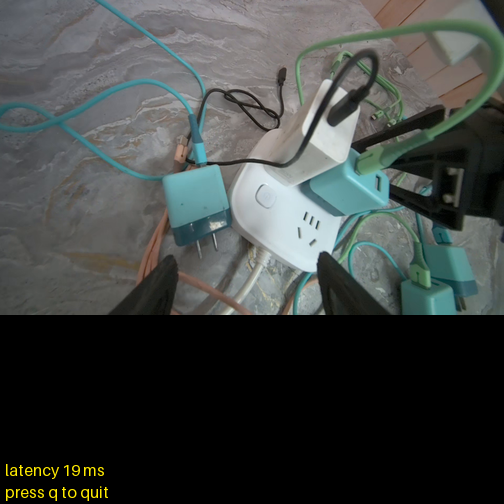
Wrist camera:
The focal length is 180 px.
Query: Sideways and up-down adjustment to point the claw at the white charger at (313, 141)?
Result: right: 3.8 cm; up: 5.2 cm
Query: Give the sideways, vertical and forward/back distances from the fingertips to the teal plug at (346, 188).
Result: right: 6.8 cm; up: 1.9 cm; forward: 3.7 cm
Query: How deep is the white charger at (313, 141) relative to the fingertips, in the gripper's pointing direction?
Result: roughly 3.1 cm
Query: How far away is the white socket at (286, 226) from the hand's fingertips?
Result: roughly 5.5 cm
